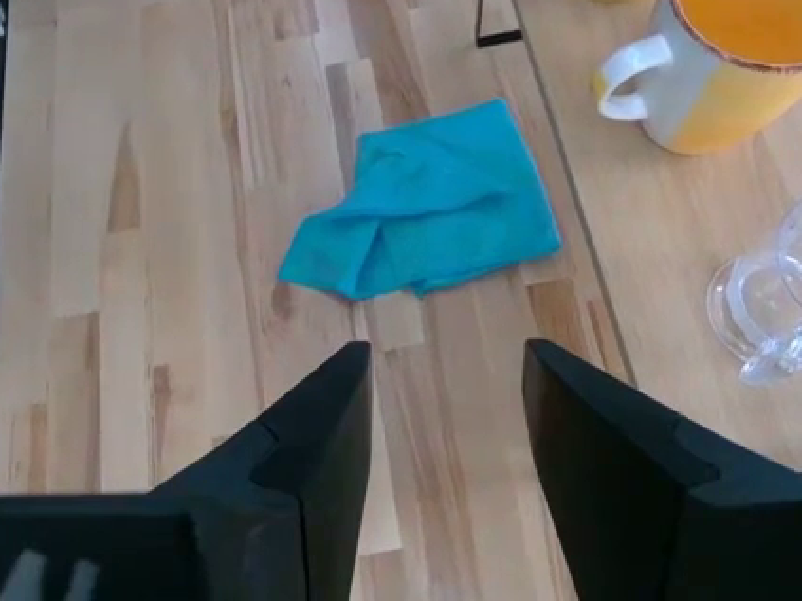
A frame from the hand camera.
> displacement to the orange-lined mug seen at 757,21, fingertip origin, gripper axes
Right by 174mm, up by 61mm, forward by 241mm.
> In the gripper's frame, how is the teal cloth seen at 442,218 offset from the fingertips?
Right by 27mm, down by 91mm, forward by 397mm.
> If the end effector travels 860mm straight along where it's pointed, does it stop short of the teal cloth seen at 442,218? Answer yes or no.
No.
